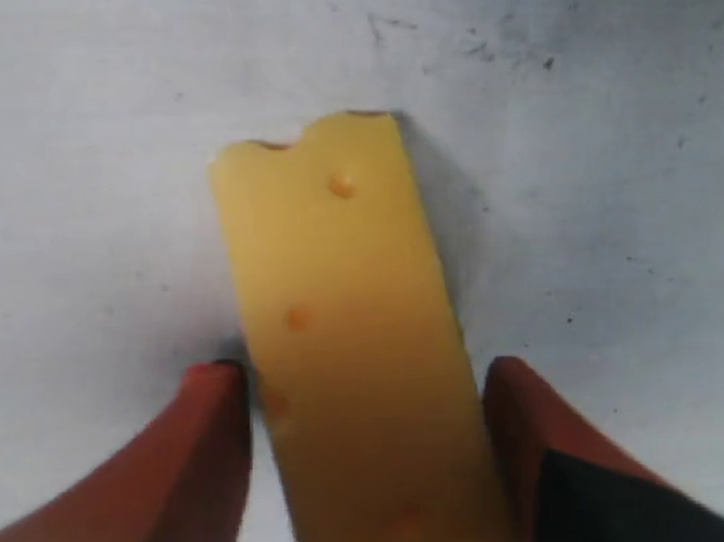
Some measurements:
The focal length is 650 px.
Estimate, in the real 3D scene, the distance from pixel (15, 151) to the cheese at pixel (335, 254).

4.8 cm

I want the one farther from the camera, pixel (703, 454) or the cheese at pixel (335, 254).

Pixel (703, 454)

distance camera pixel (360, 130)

9.9 cm

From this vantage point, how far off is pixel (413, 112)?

10.6 cm

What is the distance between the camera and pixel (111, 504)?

7.4 cm

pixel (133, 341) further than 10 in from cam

Nope

